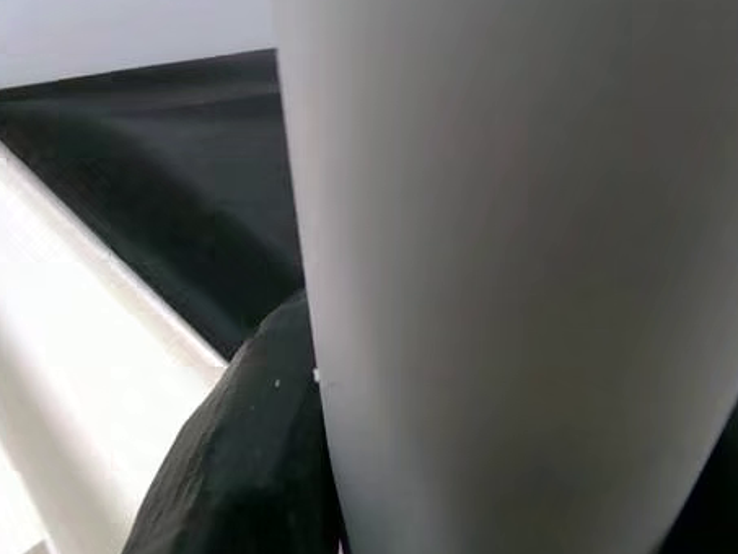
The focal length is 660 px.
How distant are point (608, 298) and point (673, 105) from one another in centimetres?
1.6

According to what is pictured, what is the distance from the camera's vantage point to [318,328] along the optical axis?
0.06 metres

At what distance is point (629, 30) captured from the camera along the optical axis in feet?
0.13

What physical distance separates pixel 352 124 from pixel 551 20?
1.7cm

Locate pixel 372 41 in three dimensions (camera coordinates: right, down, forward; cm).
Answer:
(0.0, -1.7, 4.6)

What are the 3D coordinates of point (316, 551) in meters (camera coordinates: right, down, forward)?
(-0.005, 0.025, 0.063)

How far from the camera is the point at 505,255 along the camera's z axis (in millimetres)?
49

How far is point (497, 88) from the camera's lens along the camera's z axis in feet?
0.14

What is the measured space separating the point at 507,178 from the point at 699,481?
0.04 metres

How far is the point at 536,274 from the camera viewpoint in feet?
0.16

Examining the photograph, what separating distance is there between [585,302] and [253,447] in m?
0.03

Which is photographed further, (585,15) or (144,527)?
(144,527)

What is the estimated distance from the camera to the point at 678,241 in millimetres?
47

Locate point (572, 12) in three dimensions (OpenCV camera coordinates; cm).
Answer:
(1.3, -1.7, 3.9)

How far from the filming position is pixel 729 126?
0.04 metres

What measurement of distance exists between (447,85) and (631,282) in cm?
2.1

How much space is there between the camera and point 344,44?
0.156ft

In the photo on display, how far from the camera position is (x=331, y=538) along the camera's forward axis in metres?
0.07
